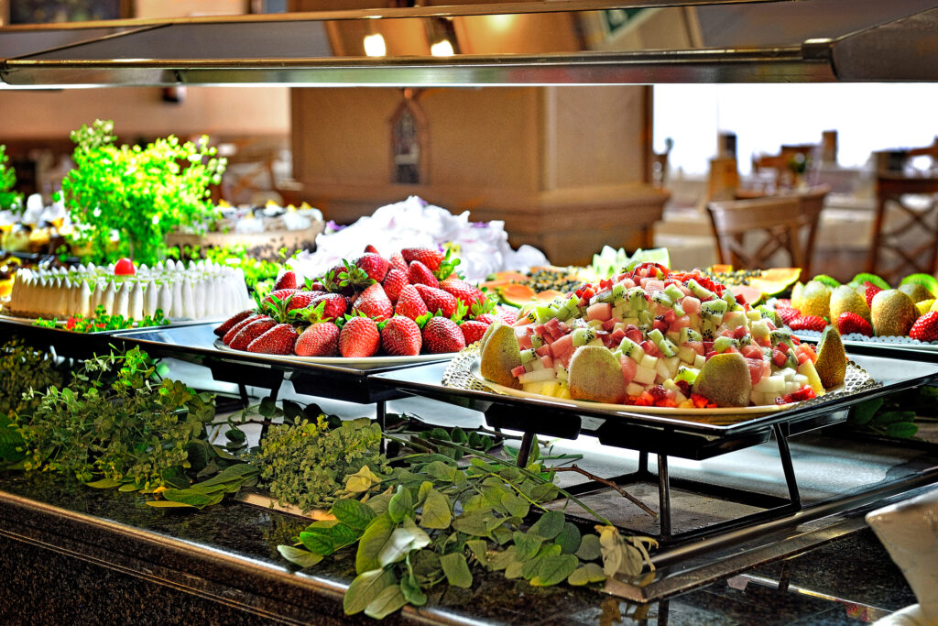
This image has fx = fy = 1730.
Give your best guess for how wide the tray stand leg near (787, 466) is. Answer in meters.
0.01
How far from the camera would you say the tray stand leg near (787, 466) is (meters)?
1.54
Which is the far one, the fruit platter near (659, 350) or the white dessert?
white dessert
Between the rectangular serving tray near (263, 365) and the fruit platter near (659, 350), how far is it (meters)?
0.43
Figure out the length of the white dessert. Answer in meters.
0.28
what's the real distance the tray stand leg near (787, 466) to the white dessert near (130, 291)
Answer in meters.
0.86
